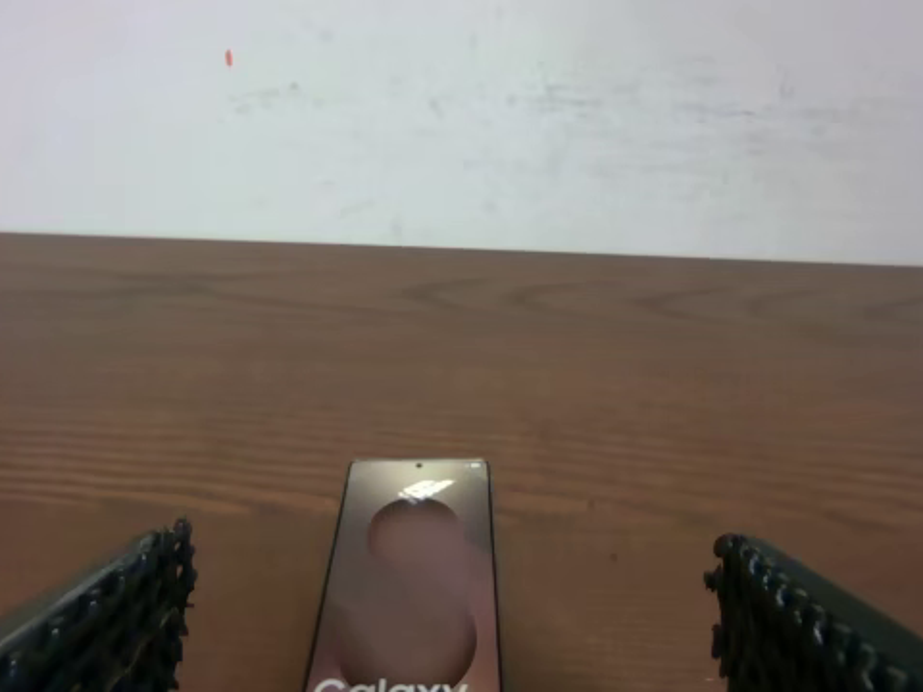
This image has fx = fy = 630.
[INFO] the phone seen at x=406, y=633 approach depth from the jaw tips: 11cm
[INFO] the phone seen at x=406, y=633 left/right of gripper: Left
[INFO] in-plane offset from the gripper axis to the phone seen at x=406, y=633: 3cm left, 15cm down
